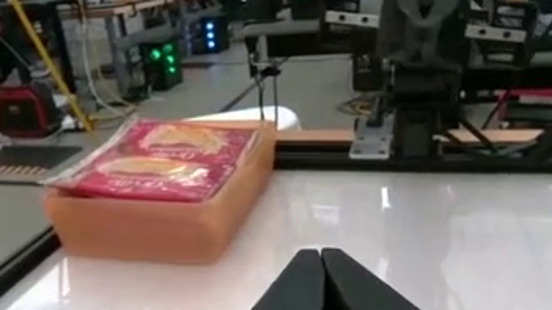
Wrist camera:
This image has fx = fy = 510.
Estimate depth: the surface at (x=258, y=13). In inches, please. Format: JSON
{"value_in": 43.8}
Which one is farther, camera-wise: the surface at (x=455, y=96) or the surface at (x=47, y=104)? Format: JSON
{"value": "surface at (x=47, y=104)"}
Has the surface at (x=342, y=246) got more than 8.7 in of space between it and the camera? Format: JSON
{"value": true}
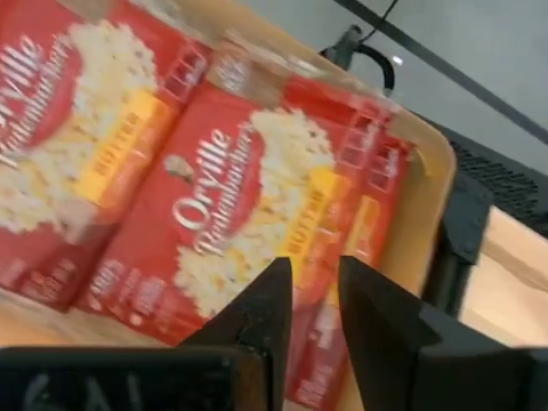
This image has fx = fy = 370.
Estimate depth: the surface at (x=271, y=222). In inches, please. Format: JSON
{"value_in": 6.9}
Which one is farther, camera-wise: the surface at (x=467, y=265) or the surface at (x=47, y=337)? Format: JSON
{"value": "surface at (x=467, y=265)"}
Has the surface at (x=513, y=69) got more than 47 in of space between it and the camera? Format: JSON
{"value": true}
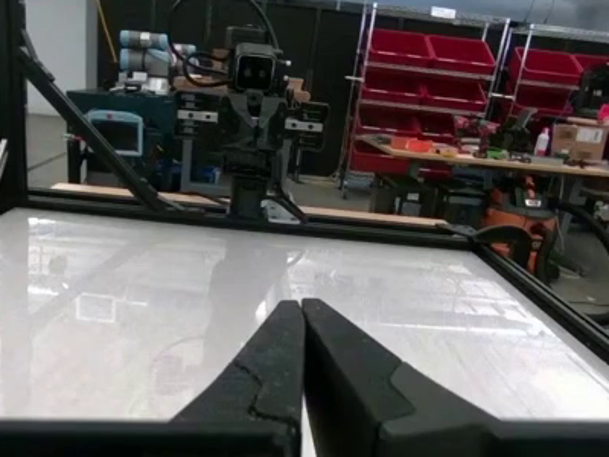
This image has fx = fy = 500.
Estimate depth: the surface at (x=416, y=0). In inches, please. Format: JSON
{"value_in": 170.7}
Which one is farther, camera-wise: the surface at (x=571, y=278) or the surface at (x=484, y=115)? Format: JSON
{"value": "surface at (x=484, y=115)"}
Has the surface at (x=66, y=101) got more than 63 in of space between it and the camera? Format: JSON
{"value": false}
